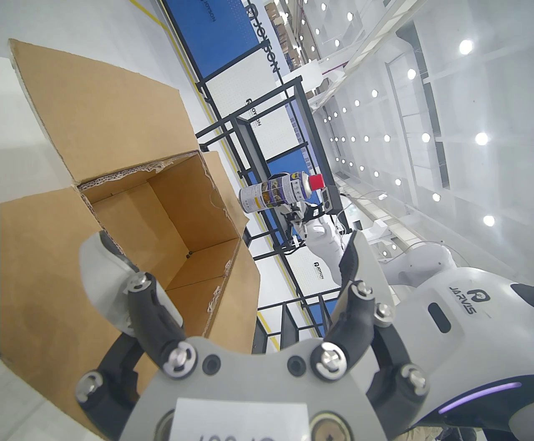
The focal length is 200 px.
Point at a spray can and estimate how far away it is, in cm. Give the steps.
Location: (282, 188)
Endpoints: (277, 174), (284, 203)
Size in the image = sqrt((284 - 277)**2 + (203 - 174)**2) = 30 px
Actual size ~ 6.9 cm
Depth = focal length * actual size / size in the image = 200 * 6.9 / 30 = 46.0 cm
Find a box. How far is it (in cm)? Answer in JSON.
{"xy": [121, 132], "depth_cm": 21.9}
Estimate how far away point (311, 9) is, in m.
3.97
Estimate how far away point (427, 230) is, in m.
4.46
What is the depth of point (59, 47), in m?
1.00
